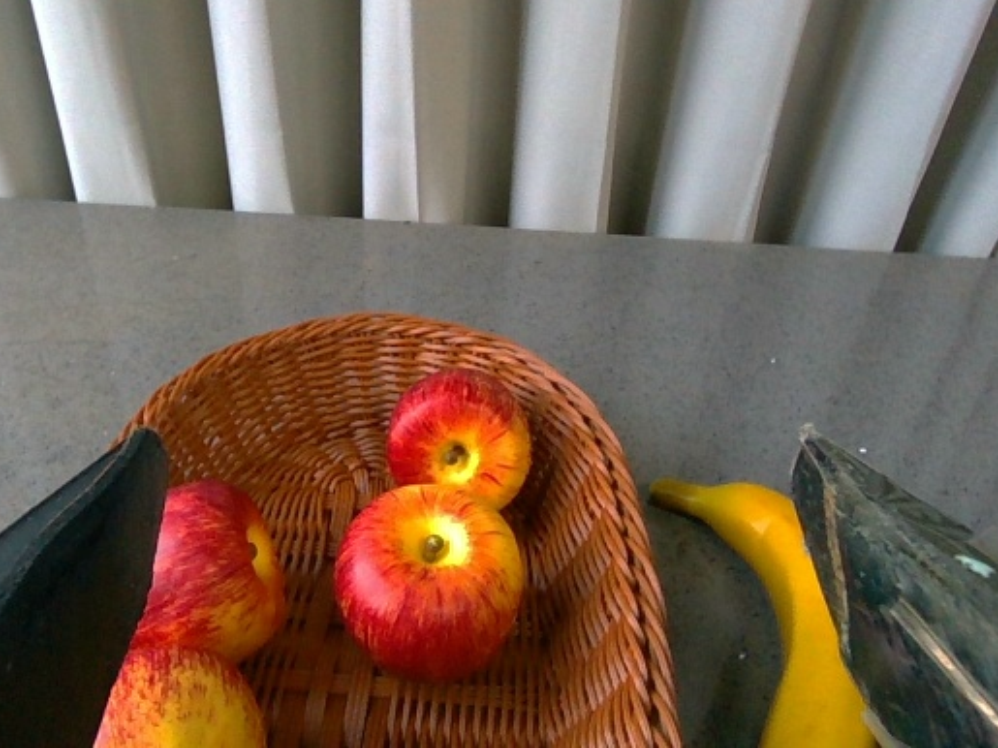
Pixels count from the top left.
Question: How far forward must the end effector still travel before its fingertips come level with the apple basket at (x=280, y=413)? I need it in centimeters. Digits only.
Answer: 25.8

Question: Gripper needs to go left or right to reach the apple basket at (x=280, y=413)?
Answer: left

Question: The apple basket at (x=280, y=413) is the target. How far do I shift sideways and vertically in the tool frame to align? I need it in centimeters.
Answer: left: 7.5 / down: 19.9

